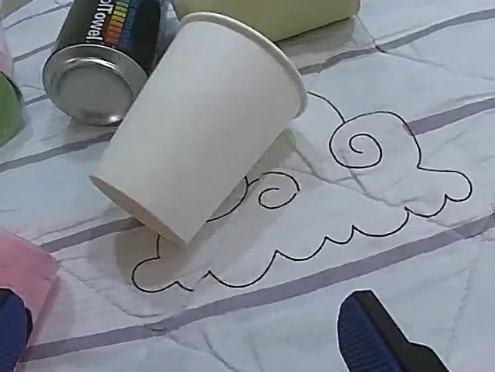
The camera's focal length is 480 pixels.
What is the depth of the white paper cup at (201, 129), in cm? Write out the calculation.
Real span ≈ 5.9 cm
Edges: (144, 87), (252, 166)
Span in pixels = √((252 - 144)² + (166 - 87)²) = 134 px
Depth = focal length · real span / span in pixels = 480 · 5.9 / 134 = 21.1 cm
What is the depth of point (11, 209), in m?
0.28
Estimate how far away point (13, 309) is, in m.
0.11
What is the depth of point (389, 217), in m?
0.20
